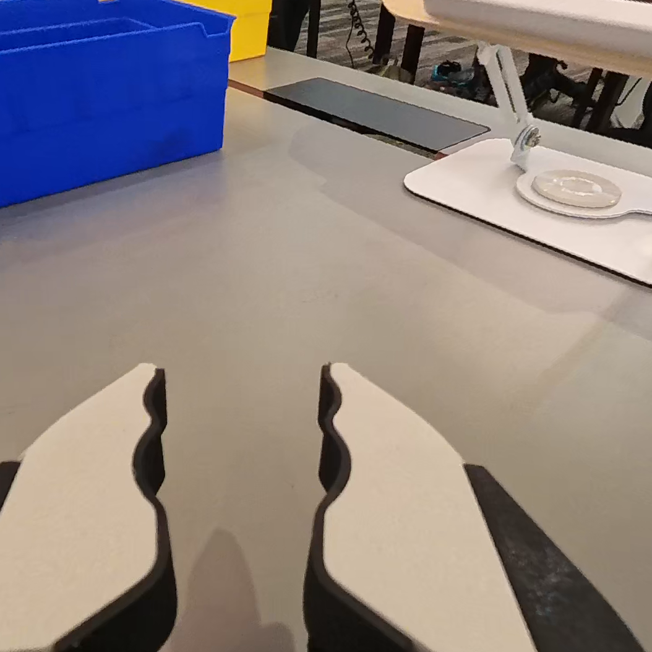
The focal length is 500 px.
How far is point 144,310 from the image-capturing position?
0.294 metres

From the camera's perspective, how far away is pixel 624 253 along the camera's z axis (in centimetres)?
38.8

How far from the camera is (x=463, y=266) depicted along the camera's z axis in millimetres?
364

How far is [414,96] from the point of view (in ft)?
2.195

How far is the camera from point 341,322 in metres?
0.303

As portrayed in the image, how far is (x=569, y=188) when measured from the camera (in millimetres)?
450

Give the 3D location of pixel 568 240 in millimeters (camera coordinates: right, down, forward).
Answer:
(161, -53, 397)

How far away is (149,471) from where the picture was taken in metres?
0.091

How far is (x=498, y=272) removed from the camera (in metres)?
0.363

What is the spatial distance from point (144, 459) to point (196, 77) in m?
0.429

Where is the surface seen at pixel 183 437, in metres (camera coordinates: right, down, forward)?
(-0.068, 0.053, 0.220)

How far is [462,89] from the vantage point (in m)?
3.165

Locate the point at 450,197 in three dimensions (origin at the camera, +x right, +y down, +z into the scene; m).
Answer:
(0.091, -0.095, 0.442)
